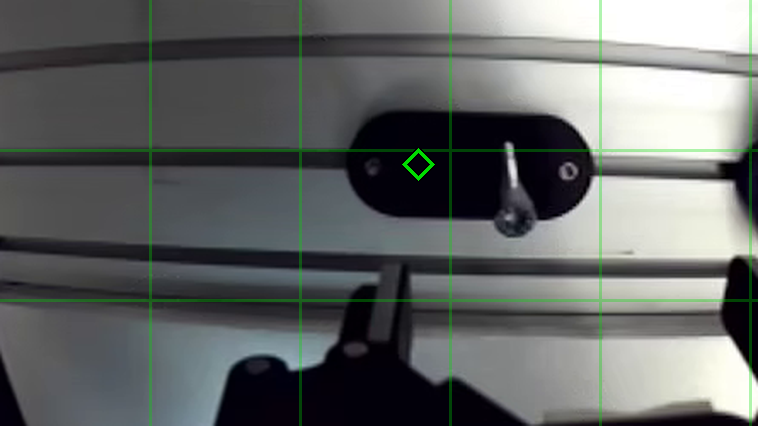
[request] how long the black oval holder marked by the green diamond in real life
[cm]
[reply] 10.4 centimeters
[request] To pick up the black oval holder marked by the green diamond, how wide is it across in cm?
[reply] 4.4 centimeters
